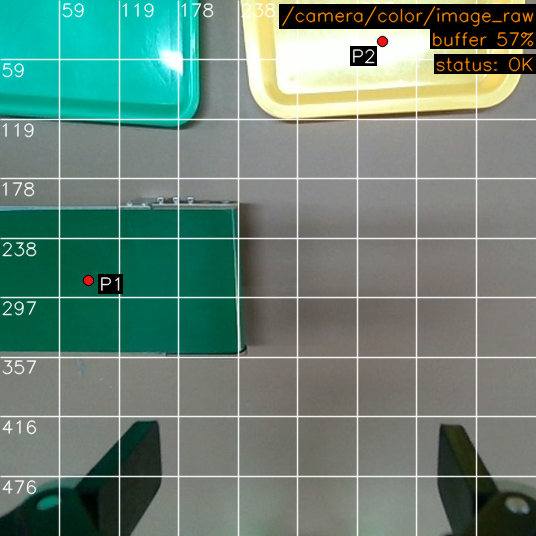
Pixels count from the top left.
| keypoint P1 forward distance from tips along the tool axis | 30.8 centimetres |
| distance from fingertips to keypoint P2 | 42.2 centimetres |
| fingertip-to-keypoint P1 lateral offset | 23.0 centimetres to the left |
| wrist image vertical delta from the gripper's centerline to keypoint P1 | 0.8 centimetres up |
